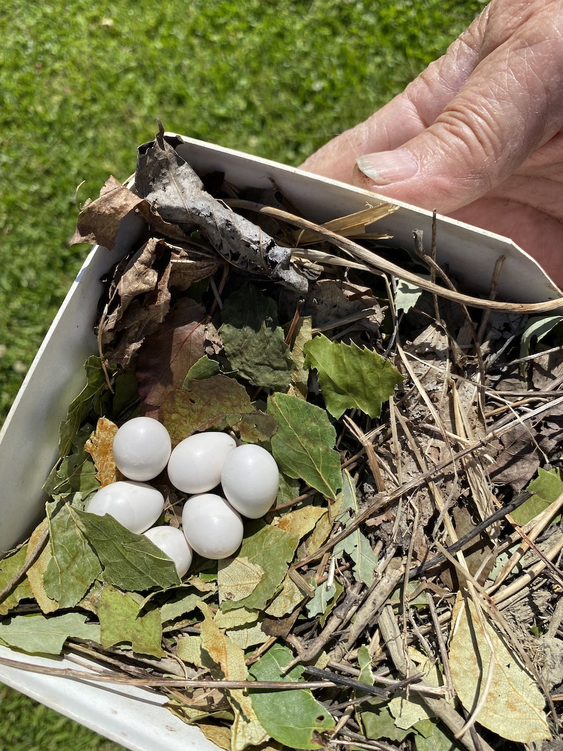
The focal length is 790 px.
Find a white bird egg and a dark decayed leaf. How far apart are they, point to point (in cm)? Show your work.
White bird egg: at (128, 504), depth ≈ 19.1 cm
Dark decayed leaf: at (209, 214), depth ≈ 17.9 cm
Gap in the image plane ≈ 7.1 cm
Depth gap = 19.1 - 17.9 = 1.2 cm
Straight-line distance = sqrt(gap in the image plane^2 + depth gap^2) = sqrt(7.1^2 + 1.2^2) = 7.2 cm
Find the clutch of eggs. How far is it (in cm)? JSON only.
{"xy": [188, 477], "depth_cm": 19.6}
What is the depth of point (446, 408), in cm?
20.0
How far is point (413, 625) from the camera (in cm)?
18.7
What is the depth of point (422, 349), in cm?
20.0
